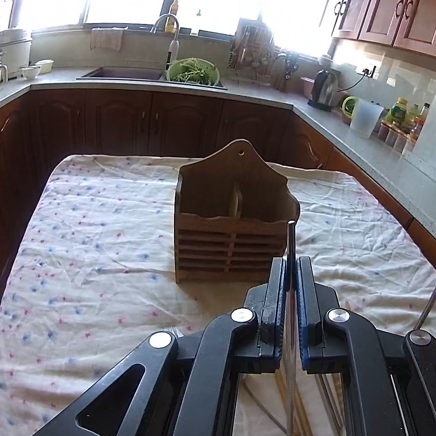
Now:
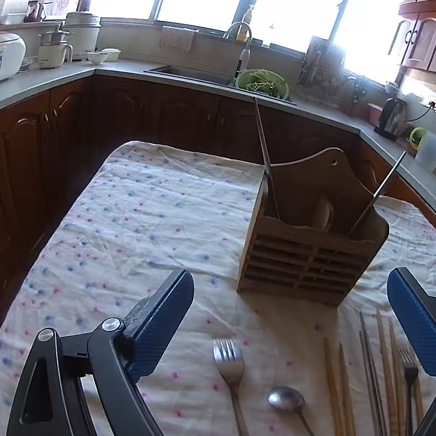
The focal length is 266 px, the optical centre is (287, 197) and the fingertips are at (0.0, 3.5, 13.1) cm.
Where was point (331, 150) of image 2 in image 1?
[237, 142]
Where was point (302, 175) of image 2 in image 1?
[213, 169]
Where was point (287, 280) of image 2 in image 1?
[217, 266]
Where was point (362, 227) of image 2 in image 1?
[275, 208]
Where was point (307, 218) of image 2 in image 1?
[224, 208]
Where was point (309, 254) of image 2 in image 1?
[229, 240]
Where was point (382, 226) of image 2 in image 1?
[294, 205]
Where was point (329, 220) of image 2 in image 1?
[238, 208]
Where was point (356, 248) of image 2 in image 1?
[271, 230]
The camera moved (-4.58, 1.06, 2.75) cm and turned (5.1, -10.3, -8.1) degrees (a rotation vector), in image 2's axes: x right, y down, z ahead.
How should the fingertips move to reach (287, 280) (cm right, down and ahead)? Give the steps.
In image 1: (217, 266)
Lens distortion: too large to triangulate
Estimated depth ≈ 30.1 cm
Right of the camera ≈ 0.0 cm
Down from the camera ≈ 9.8 cm
From the fingertips = (right, down, depth) - fingertips = (0.0, 9.8, 30.1) - (0.0, 3.5, 13.1) = (0.0, 6.3, 17.0) cm
Would closing now pinch that exact spot? no
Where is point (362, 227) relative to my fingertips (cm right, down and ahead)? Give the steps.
In image 1: (275, 208)
Lens distortion: small
Without the rotation = (275, 208) rotated by (-5.1, 10.3, 8.1) degrees = (320, 234)
Parallax in x = 320 - 362 = -42 px
Pixels from centre = 320 - 287 = 33 px
Depth = (focal length · move right - pixels from centre · move ahead) / parallax = (266 · (-4.58) - 33 · 2.75) / (-42) = (-1218.28 - 90.75) / (-42) = -1309.03 / (-42) = 31.2 cm
Right of the camera ≈ 9.1 cm
Down from the camera ≈ 3.6 cm
From the fingertips = (right, down, depth) - fingertips = (9.1, 3.6, 31.2) - (0.0, 3.5, 13.1) = (9.1, 0.1, 18.1) cm
Would closing now pinch that exact spot? no
